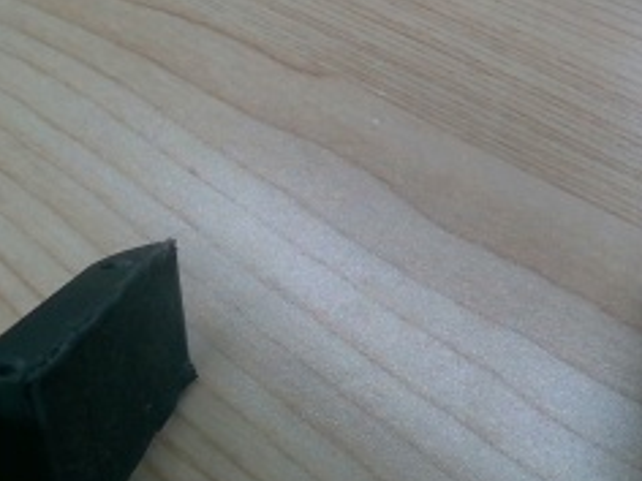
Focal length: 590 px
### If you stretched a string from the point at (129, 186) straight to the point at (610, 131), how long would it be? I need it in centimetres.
9.7 cm

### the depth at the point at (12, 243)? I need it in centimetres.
11.8 cm

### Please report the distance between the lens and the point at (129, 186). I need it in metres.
0.121 m

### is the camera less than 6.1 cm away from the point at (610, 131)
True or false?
False

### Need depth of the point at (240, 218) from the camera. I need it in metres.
0.115 m

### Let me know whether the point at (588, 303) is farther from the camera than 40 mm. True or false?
True

